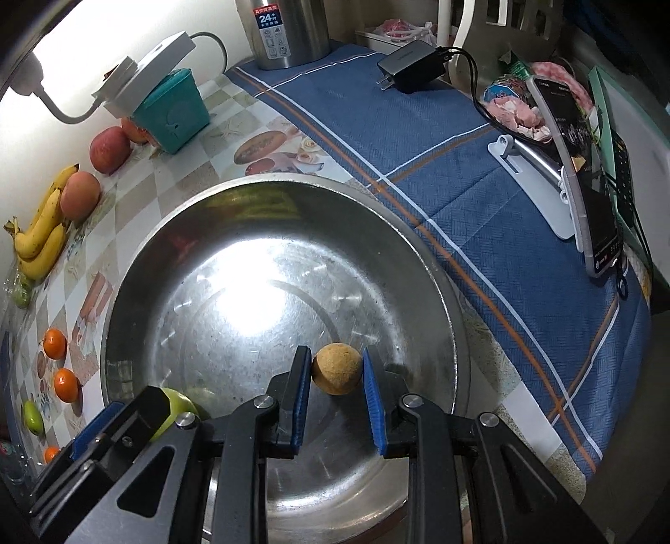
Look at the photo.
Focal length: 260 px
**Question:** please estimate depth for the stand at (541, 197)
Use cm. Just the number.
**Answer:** 15.9

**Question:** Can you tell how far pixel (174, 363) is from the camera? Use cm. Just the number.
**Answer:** 15.2

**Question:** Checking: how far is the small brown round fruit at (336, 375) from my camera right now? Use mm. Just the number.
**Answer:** 112

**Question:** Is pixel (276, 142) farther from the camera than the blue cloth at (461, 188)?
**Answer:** yes

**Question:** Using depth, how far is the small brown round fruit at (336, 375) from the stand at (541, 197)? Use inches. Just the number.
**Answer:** 8.7

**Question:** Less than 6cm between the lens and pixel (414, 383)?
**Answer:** no

